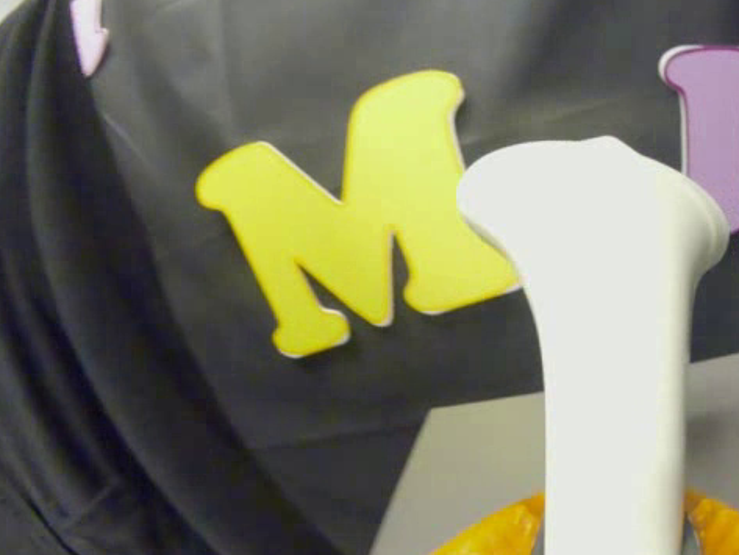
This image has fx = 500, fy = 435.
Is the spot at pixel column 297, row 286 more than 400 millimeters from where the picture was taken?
yep
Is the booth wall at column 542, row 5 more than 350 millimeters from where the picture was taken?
yep
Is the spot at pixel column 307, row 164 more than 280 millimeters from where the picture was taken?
yep
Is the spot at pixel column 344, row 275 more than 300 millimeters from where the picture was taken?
yep
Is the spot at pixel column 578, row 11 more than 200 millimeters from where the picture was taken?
yep
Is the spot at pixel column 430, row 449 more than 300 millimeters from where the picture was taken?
yep
